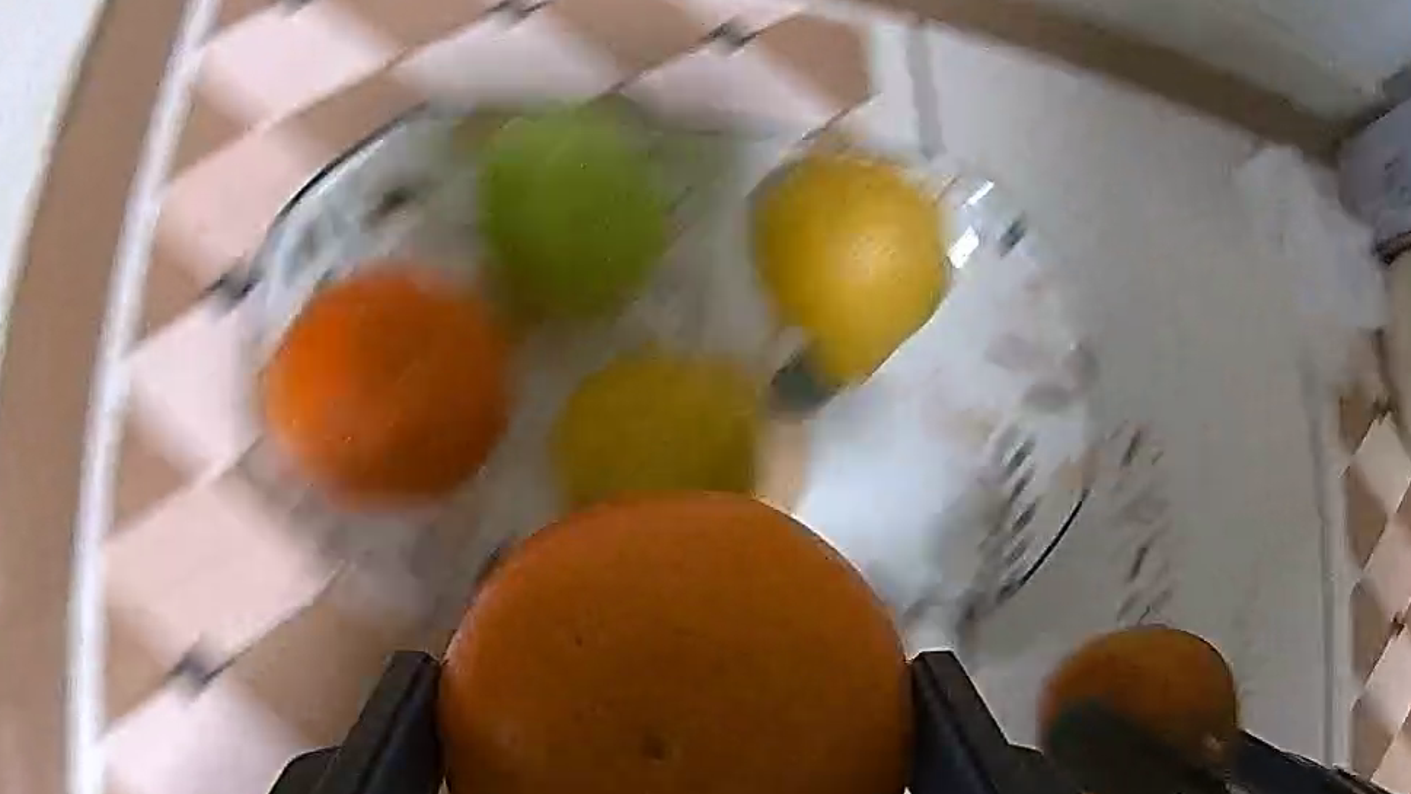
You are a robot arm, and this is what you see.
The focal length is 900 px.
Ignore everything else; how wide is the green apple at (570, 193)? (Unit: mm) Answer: Approximately 51 mm.
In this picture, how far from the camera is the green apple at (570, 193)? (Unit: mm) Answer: Approximately 229 mm.
